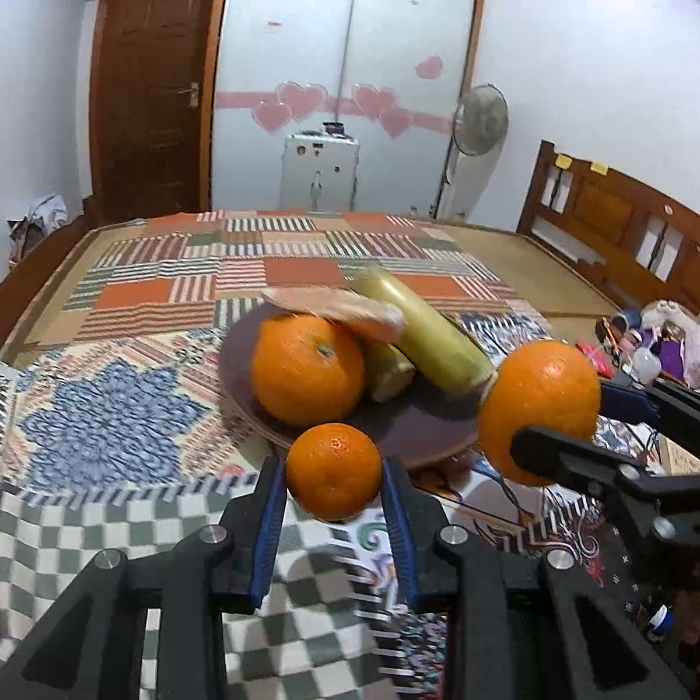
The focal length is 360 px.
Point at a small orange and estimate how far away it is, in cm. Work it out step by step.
Pixel: (333, 471)
Edge pixels: (303, 435), (366, 508)
Size in pixels = √((366 - 303)² + (508 - 435)²) = 96 px
True size ≈ 3.2 cm
Distance = focal length × true size / size in pixels = 360 × 3.2 / 96 = 12.0 cm
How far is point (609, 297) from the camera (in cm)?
109.9
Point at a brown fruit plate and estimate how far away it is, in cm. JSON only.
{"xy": [411, 426], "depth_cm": 21.9}
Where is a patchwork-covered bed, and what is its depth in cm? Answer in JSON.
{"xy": [114, 397], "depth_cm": 22.3}
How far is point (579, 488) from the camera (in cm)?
9.7
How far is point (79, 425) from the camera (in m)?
0.20
